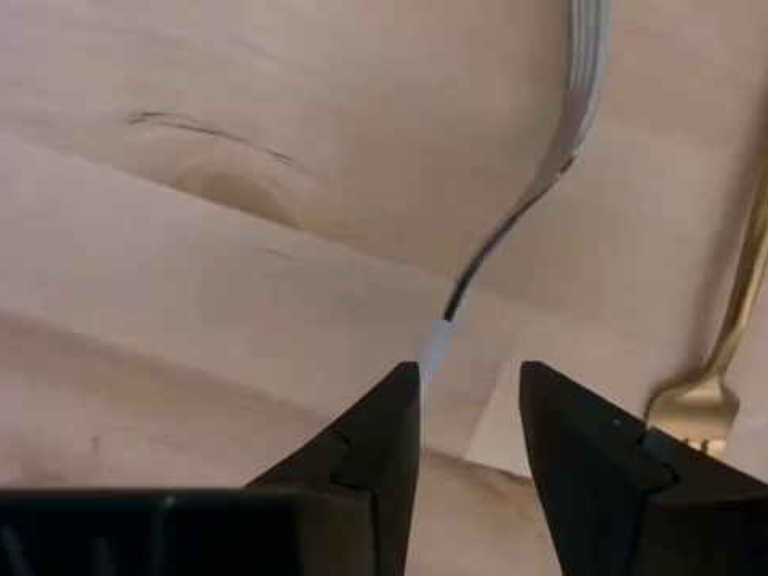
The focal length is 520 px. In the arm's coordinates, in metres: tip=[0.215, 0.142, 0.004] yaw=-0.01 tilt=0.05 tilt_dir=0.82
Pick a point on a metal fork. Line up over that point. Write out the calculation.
Metal fork: at (693, 410)
Where the gripper would land: (470, 345)
Offset right in the picture ≈ 0.058 m
Offset up in the picture ≈ -0.018 m
Picture right, in the arm's axes = (cos(yaw), sin(yaw)) = (cos(-0.01), sin(-0.01)) = (1.000, -0.010)
Picture up, in the arm's axes = (-sin(yaw), cos(yaw)) = (0.010, 1.000)
Move = offset right × picture right + offset up × picture up = 0.058 × (1.000, -0.010) + (-0.018) × (0.010, 1.000) = (0.058, -0.019) m
Target = tip + move = (0.215, 0.142) + (0.058, -0.019) = (0.273, 0.123) m
Length of the move = √(0.058² + (-0.019)²) = 0.061 m
Lined up to begin with (within 0.02 m)? 0.061 ≥ 0.02, so no
